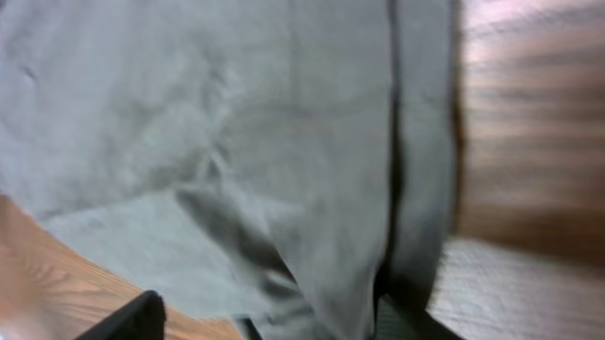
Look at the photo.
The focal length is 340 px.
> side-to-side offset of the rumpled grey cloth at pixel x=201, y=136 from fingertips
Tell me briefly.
Just about 34 mm to the left.
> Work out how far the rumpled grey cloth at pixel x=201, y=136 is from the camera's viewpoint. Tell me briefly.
Somewhere near 167 mm.
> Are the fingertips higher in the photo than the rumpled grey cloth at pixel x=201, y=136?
No.
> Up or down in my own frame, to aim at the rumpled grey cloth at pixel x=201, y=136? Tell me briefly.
Up, toward the rumpled grey cloth at pixel x=201, y=136.
